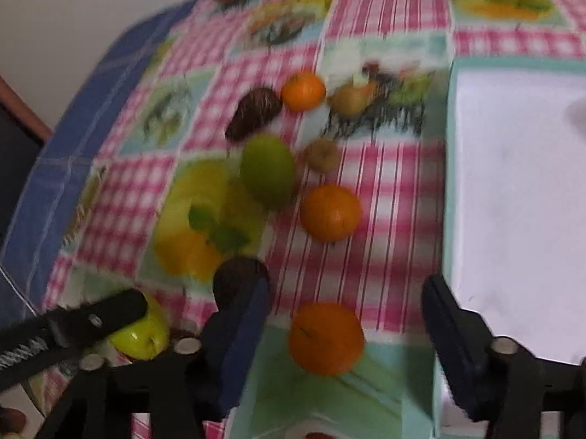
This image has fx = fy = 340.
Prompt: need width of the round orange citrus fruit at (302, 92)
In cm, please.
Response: 3.5 centimetres

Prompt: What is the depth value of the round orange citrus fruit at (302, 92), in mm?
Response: 247 millimetres

